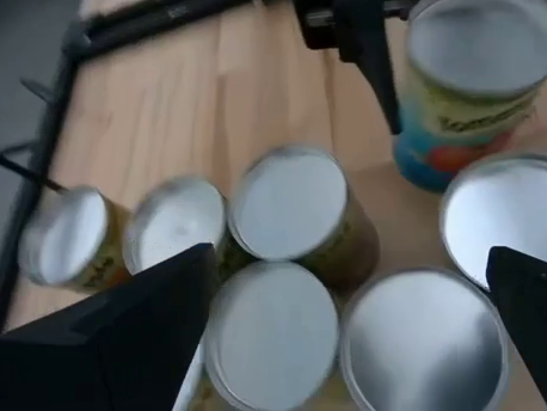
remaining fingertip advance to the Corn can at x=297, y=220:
87 millimetres
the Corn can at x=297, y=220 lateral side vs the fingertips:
left
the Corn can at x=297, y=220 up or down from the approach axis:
down
